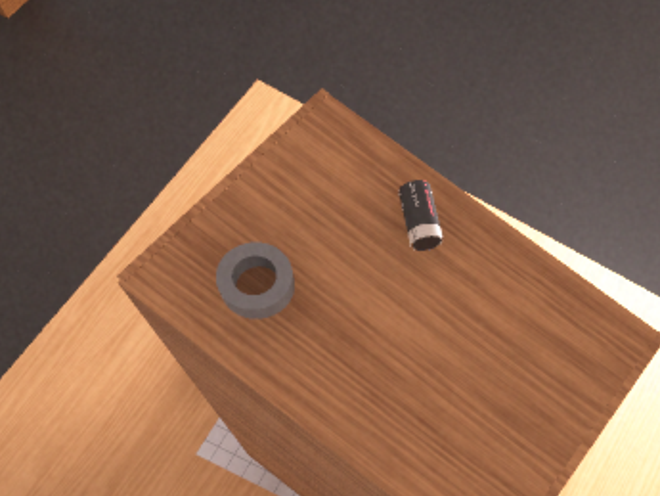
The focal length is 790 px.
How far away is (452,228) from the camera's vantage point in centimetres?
64.5

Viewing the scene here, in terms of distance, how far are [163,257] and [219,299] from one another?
55mm

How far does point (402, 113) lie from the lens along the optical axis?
7.561 ft

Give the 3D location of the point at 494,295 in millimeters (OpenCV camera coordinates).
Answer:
(128, 37, 617)

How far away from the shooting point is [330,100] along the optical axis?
0.704 m

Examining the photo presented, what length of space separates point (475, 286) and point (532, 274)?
48mm

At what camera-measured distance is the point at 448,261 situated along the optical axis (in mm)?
632

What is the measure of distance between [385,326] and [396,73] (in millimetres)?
1851

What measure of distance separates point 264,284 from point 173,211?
78.4cm

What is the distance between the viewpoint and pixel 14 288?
6.974 feet

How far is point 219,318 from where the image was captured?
2.039 feet

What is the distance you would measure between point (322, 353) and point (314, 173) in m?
0.155

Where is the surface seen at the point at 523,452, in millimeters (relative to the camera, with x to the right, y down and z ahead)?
(139, 150, 560)

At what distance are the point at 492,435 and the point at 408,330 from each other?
103 mm

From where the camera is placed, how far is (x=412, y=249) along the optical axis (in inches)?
25.13

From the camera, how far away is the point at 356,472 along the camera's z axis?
0.575m

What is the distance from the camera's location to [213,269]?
25.20 inches

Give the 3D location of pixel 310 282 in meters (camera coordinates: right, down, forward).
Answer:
(-0.014, 0.027, 0.631)
